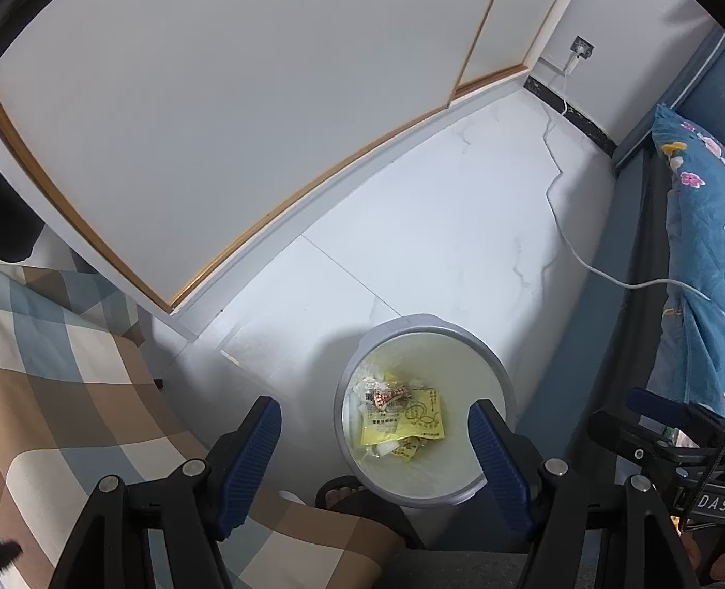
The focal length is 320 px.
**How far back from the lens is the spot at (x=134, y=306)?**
16.0in

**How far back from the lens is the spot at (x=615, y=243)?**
23.4in

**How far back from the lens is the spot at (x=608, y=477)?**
9.3in

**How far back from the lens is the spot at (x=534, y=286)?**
25.8in

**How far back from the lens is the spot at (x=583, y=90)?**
34.9in

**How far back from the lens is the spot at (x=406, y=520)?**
15.8in

